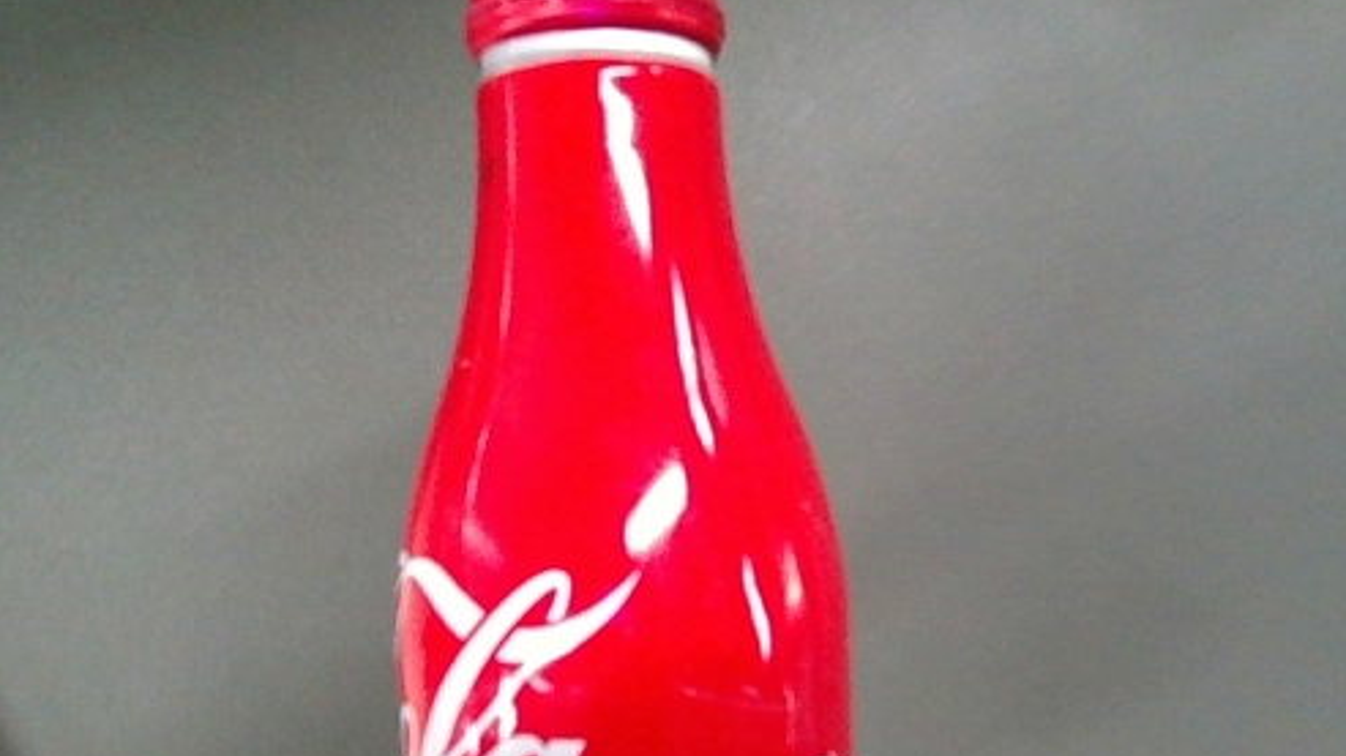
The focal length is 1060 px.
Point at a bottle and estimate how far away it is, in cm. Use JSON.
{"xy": [626, 732], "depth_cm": 10.4}
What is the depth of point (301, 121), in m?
0.30
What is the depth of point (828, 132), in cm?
32.6
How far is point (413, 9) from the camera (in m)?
0.30
